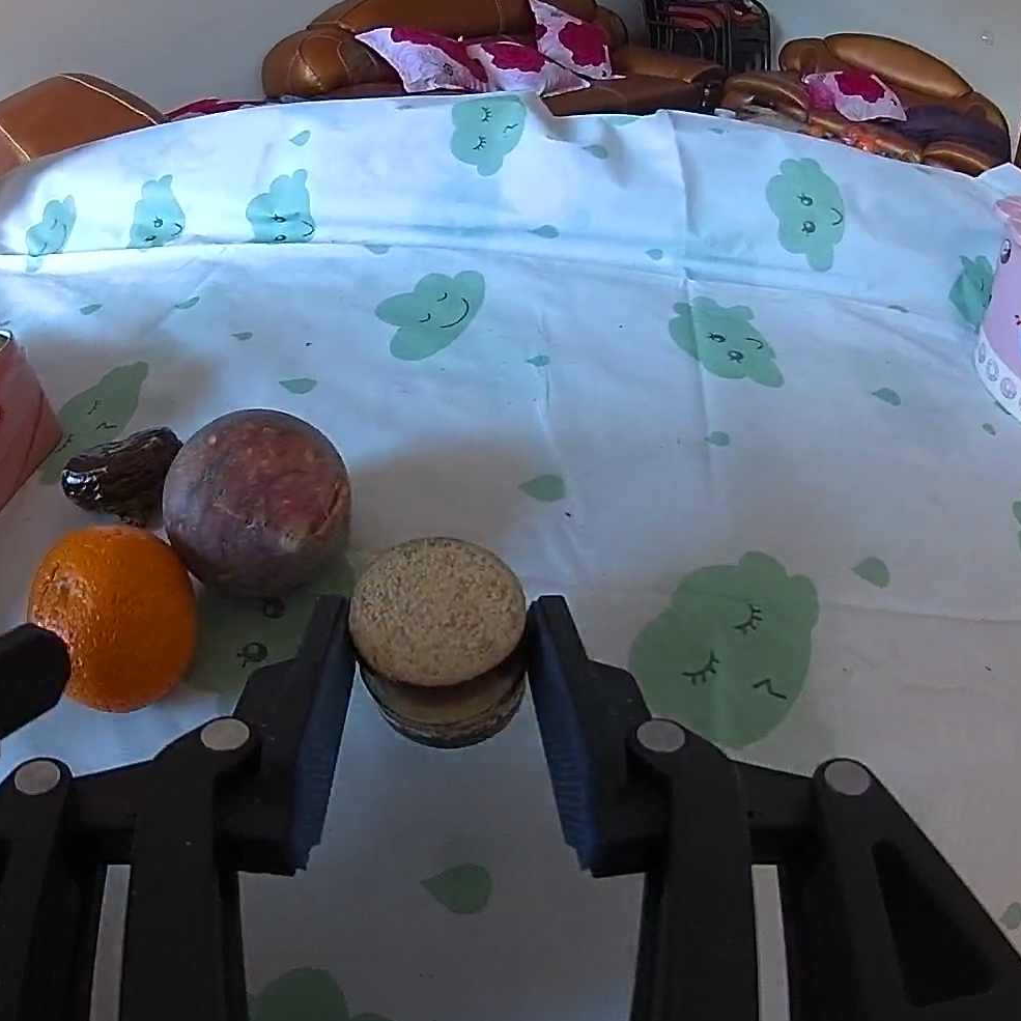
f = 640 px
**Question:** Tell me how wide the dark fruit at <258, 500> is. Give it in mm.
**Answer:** 47 millimeters.

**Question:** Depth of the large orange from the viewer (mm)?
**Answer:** 132 millimeters.

